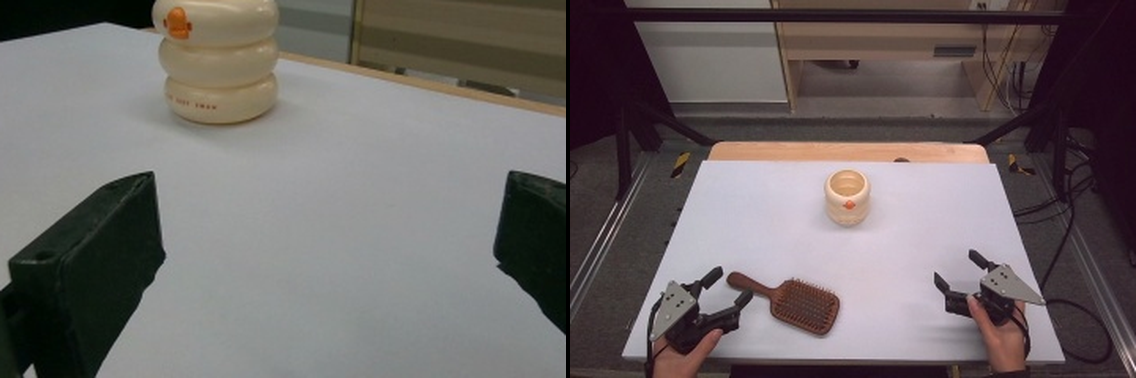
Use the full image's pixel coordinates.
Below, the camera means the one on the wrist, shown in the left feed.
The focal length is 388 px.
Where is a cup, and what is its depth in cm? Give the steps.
Position in the image: (218, 56)
Endpoints: (159, 56), (278, 56)
Span in pixels = 278 - 159 = 119 px
Actual span ≈ 9.7 cm
Depth = focal length · actual span / span in pixels = 388 · 9.7 / 119 = 31.6 cm
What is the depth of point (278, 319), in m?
0.168
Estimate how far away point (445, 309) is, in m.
0.174
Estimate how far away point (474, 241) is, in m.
0.213
